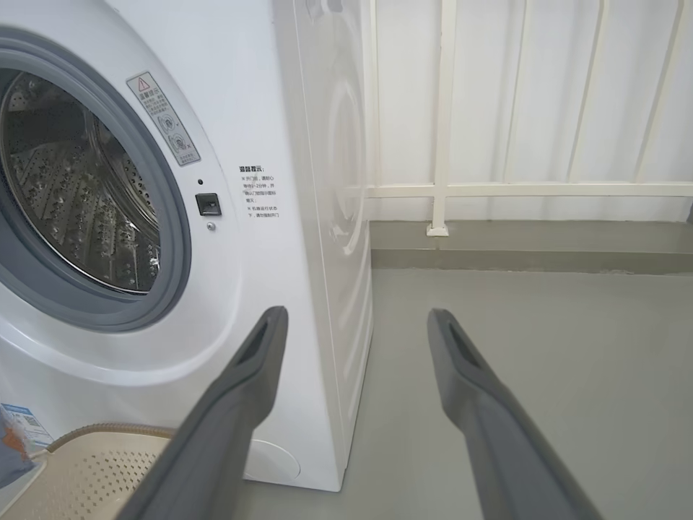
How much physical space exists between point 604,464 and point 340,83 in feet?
2.19

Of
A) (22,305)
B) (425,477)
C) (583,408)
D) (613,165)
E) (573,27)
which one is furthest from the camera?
(613,165)

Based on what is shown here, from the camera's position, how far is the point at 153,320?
425 mm

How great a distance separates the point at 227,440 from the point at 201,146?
29.9 cm

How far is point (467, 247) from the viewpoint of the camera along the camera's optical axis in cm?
101.8

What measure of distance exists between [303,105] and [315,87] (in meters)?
0.04

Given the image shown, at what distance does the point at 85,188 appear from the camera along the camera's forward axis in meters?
0.54

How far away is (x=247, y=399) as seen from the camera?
0.230ft

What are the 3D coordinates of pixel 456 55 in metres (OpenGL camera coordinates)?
(0.280, 0.518, -0.881)

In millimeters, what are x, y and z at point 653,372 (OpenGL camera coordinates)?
(595, -218, -661)

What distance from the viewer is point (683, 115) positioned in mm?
858

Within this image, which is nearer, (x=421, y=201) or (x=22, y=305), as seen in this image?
(x=22, y=305)

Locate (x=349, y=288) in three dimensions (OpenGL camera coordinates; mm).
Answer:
(5, -43, -532)

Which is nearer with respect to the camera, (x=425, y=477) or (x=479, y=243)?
(x=425, y=477)

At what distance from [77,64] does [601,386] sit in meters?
0.89

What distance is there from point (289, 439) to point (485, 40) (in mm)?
969

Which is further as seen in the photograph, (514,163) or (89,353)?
(514,163)

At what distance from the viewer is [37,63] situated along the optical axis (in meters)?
0.29

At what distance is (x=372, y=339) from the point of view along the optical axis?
2.690ft

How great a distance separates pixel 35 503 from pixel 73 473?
0.06 meters

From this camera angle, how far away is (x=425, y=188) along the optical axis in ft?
3.35

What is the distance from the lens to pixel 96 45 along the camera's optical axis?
281 mm

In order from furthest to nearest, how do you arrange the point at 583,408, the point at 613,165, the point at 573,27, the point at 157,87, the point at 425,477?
1. the point at 613,165
2. the point at 573,27
3. the point at 583,408
4. the point at 425,477
5. the point at 157,87
